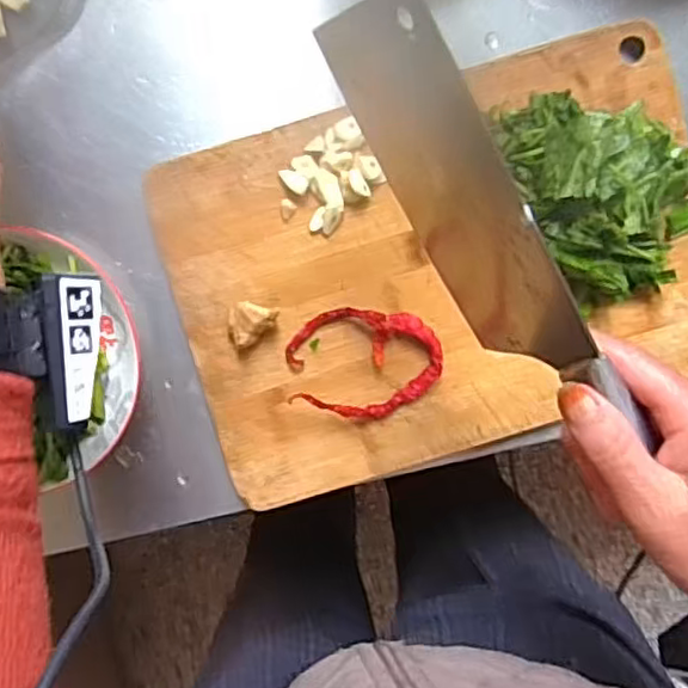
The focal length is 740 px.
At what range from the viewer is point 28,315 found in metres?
0.304

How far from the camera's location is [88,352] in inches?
12.70

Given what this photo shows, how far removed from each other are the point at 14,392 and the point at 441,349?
0.259 metres

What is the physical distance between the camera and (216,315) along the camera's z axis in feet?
1.439

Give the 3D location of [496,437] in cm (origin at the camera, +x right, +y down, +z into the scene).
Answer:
(9.0, 5.5, 46.7)

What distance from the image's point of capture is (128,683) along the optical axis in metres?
1.317

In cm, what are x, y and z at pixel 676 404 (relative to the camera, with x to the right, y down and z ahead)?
(13.4, 2.3, 32.2)

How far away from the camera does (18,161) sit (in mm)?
443

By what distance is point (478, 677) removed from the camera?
0.342 m

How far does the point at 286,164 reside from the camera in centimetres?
43.0

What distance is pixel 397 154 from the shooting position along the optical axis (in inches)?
13.45

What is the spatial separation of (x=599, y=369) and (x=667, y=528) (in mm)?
66

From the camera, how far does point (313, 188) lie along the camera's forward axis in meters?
0.429

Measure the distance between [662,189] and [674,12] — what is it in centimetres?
13.0

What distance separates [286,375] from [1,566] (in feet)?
0.705

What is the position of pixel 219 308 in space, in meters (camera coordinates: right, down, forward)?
(-0.077, -0.023, 0.438)

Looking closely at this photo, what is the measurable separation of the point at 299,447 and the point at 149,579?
1.004 m

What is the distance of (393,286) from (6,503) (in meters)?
0.259
